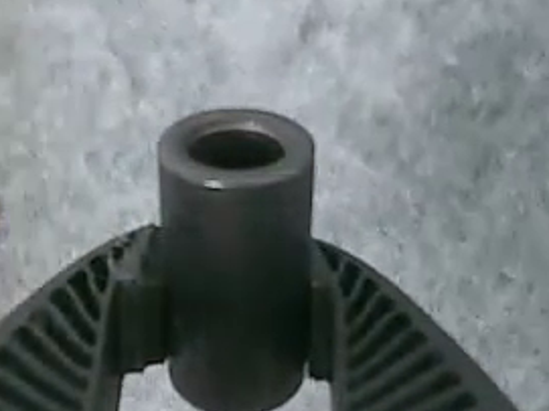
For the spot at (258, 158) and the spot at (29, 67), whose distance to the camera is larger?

Probably the spot at (29, 67).

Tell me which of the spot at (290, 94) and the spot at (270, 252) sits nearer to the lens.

The spot at (270, 252).

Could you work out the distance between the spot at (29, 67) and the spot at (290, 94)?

3.2 inches

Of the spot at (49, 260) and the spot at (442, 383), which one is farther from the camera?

Looks like the spot at (49, 260).

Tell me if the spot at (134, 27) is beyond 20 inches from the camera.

Nope.

